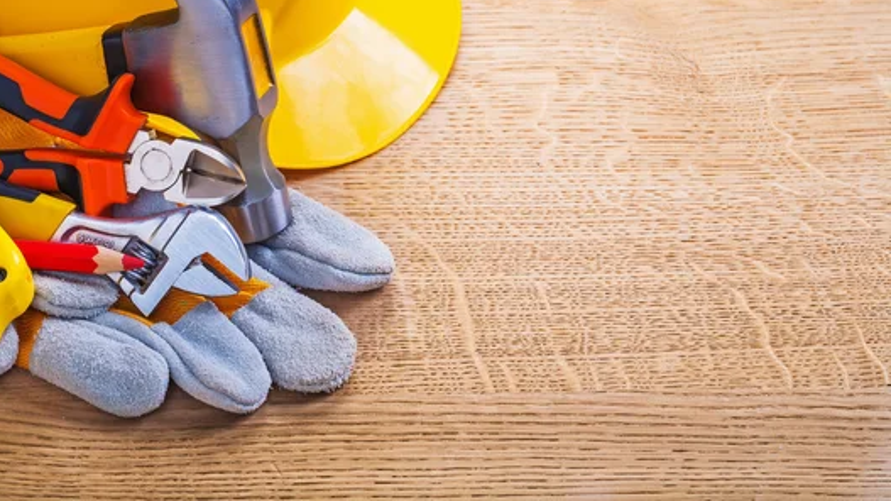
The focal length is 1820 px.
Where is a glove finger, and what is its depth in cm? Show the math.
Position in the image: (205, 357)
Endpoints: (107, 313), (267, 391)
Apparent size = sqrt((267 - 107)^2 + (391 - 313)^2) = 178 px
True size: about 5.8 cm
Distance = focal length * true size / apparent size = 1820 * 5.8 / 178 = 59.3 cm
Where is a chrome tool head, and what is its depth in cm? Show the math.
Position in the image: (169, 253)
Endpoints: (54, 234), (249, 266)
Apparent size = sqrt((249 - 54)^2 + (266 - 234)^2) = 198 px
True size: about 6.5 cm
Distance = focal length * true size / apparent size = 1820 * 6.5 / 198 = 59.7 cm
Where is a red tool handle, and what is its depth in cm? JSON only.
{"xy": [54, 173], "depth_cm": 61.1}
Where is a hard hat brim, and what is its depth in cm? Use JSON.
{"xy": [372, 49], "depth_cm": 66.1}
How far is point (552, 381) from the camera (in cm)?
60.2
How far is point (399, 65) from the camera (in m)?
0.668
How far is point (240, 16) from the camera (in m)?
0.585
